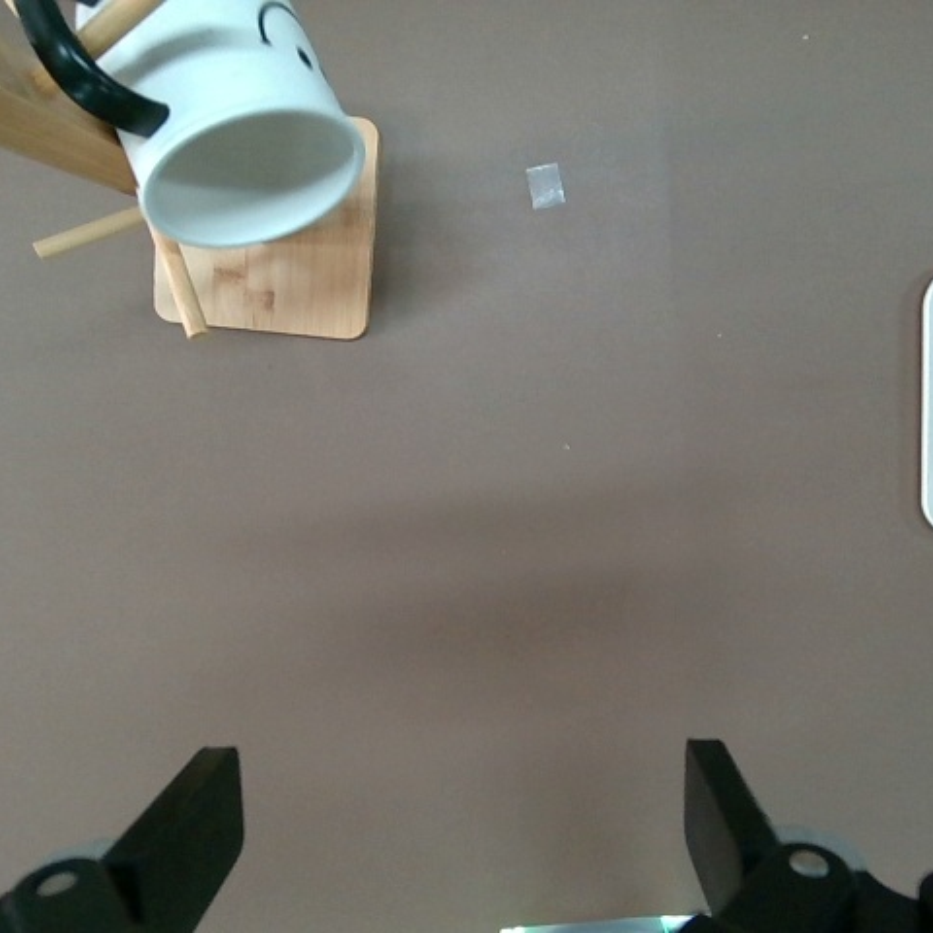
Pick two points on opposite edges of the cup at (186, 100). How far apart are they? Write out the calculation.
Physical span ≈ 7.9 cm
Edges: (120, 135), (306, 38)
Apparent span = √((306 − 120)² + (135 − 38)²) = 210 px
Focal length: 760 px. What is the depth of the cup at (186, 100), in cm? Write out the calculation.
Depth = focal length × physical span ÷ apparent span = 760 × 7.9 ÷ 210 = 28.6 cm
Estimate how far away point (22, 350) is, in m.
0.579
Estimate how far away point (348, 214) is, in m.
0.557
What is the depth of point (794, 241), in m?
0.572
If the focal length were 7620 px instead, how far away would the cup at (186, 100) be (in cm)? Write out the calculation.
Depth = focal length × physical span ÷ apparent span = 7620 × 7.9 ÷ 210 = 286.7 cm
